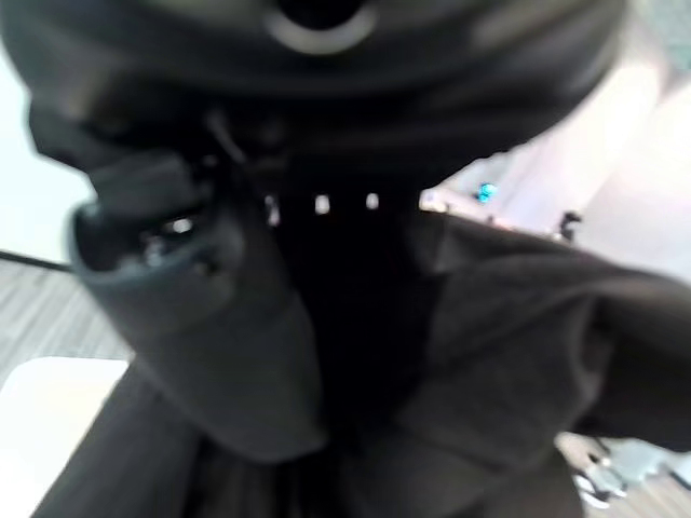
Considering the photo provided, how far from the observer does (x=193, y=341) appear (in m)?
0.06

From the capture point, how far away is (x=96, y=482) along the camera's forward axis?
2.71 inches

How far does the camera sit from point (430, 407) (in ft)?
0.25

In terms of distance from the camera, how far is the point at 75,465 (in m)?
0.08

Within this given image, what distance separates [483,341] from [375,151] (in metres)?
0.05

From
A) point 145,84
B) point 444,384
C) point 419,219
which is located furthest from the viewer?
point 419,219

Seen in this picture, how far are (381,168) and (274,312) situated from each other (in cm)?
4.0

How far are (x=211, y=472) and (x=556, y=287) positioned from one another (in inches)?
3.49

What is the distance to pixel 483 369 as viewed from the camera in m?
0.07

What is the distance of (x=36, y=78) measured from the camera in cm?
4.9

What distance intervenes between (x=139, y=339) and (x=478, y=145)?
78mm

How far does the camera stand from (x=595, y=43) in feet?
0.18

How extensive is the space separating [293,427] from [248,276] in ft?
0.14

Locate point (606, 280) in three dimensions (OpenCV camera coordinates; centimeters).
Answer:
(5.6, 0.2, 7.0)

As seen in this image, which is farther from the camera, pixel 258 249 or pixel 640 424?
pixel 640 424

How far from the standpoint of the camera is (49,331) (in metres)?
1.04

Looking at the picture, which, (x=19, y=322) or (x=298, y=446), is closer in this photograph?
(x=298, y=446)

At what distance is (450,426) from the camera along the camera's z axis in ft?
0.24

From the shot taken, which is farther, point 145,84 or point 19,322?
point 19,322

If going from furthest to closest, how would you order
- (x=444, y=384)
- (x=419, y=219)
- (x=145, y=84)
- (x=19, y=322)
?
(x=19, y=322)
(x=419, y=219)
(x=444, y=384)
(x=145, y=84)

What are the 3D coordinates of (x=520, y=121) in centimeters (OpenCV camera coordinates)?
(3.6, -3.0, 6.6)

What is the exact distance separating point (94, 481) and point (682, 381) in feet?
0.42

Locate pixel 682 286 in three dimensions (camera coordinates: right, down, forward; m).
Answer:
(0.072, 0.004, 0.069)
